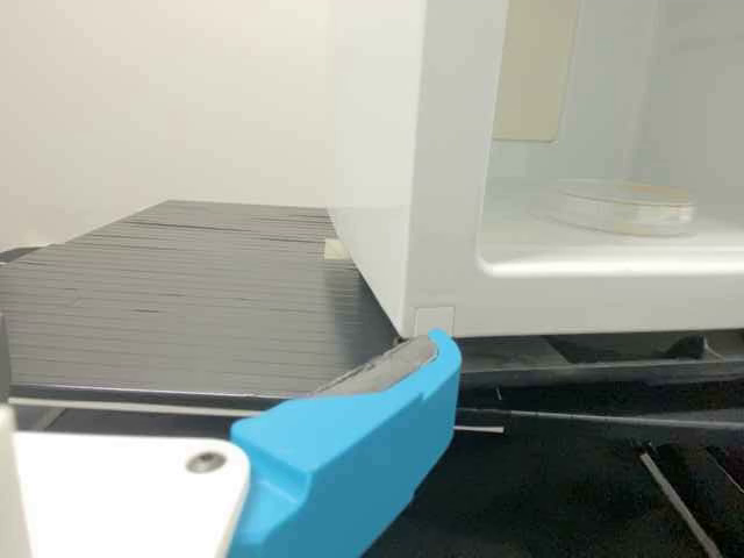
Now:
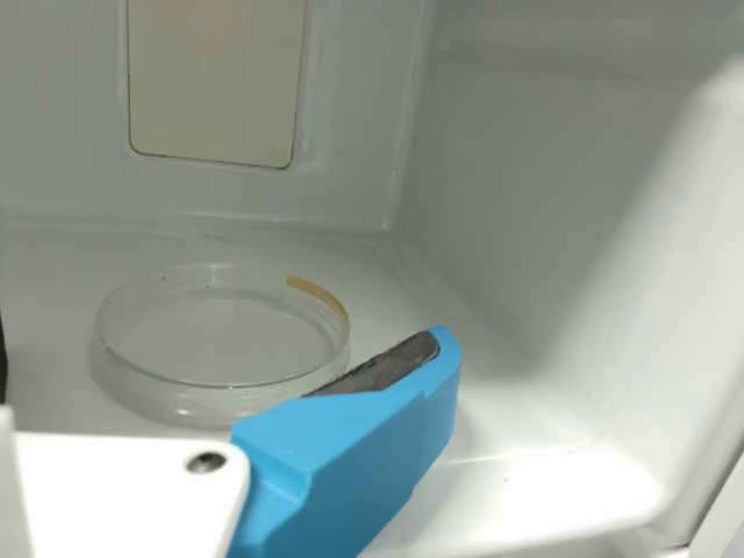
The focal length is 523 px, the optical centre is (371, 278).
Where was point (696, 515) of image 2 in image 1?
out of view
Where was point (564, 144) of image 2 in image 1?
out of view
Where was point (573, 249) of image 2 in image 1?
out of view
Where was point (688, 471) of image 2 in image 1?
out of view
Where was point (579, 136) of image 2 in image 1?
out of view
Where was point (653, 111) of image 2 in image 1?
out of view
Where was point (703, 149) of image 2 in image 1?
out of view
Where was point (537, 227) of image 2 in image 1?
out of view
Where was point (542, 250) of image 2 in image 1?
out of view
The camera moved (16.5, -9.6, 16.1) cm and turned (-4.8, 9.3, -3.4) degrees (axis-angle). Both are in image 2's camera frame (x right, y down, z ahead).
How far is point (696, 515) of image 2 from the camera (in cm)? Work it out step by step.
In image 1: out of view, so can't triangulate
Estimated depth ≈ 18.0 cm
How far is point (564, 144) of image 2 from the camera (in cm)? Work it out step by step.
In image 1: out of view, so can't triangulate
Estimated depth ≈ 22.9 cm
